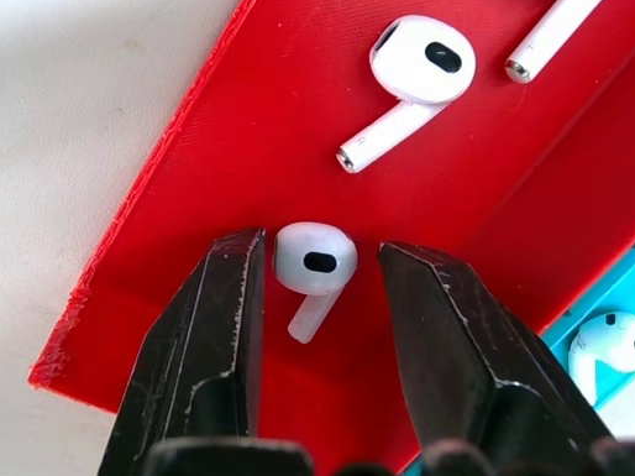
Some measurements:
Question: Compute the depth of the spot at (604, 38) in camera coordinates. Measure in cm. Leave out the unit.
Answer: 9.7

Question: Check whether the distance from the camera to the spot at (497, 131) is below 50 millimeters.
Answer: No

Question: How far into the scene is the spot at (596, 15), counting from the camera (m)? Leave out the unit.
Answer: 0.095

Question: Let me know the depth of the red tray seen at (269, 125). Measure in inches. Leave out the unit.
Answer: 3.7

